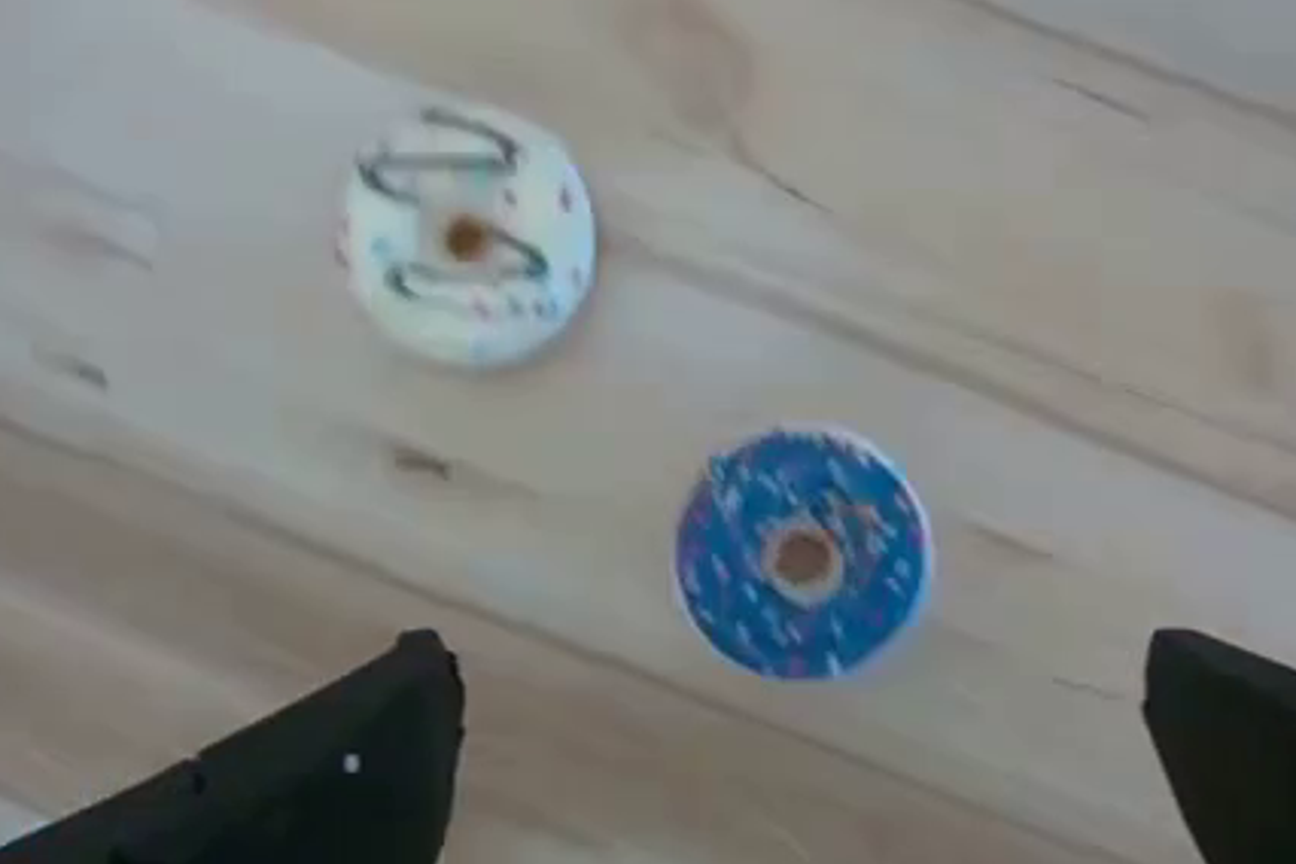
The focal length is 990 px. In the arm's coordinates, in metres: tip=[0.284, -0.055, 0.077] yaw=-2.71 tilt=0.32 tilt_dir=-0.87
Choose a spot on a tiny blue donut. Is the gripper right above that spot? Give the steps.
Tiny blue donut: at (801, 558)
Where the gripper would land: (807, 576)
Gap right in the image ≈ -0.001 m
Gap up in the image ≈ 0.004 m
Image right, in the arm's axes = (cos(yaw), sin(yaw)) = (cos(-2.71), sin(-2.71)) = (-0.908, -0.418)
Image up, in the arm's axes = (-sin(yaw), cos(yaw)) = (0.418, -0.908)
Move = gap right × image right + gap up × image up = -0.001 × (-0.908, -0.418) + 0.004 × (0.418, -0.908) = (0.003, -0.003) m
Goal = tip + move = (0.284, -0.055) + (0.003, -0.003) = (0.287, -0.058) m
Distance to move = √(0.003² + (-0.003)²) = 0.004 m
Lined up (within 0.02 m)? 0.004 < 0.02, so yes
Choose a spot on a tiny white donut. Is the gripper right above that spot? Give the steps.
Tiny white donut: at (473, 238)
Where the gripper would land: (807, 576)
Gap right in the image ≈ -0.063 m
Gap up in the image ≈ 0.063 m
Image right, in the arm's axes = (cos(yaw), sin(yaw)) = (cos(-2.71), sin(-2.71)) = (-0.908, -0.418)
Image up, in the arm's axes = (-sin(yaw), cos(yaw)) = (0.418, -0.908)
Move = gap right × image right + gap up × image up = -0.063 × (-0.908, -0.418) + 0.063 × (0.418, -0.908) = (0.084, -0.031) m
Goal = tip + move = (0.284, -0.055) + (0.084, -0.031) = (0.368, -0.086) m
Distance to move = √(0.084² + (-0.031)²) = 0.090 m
Lined up (within 0.02 m)? 0.090 ≥ 0.02, so no
